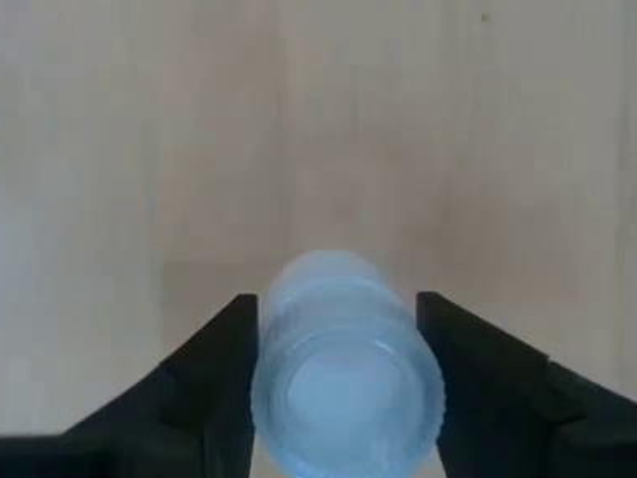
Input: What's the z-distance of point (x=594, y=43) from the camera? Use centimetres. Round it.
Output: 15 cm
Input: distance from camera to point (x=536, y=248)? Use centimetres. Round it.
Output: 16 cm
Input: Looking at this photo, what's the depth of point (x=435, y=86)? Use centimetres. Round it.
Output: 15 cm
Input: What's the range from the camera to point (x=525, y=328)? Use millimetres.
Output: 162 mm
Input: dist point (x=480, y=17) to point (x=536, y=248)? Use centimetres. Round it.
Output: 7 cm
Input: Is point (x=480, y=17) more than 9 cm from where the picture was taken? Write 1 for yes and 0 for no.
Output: 1
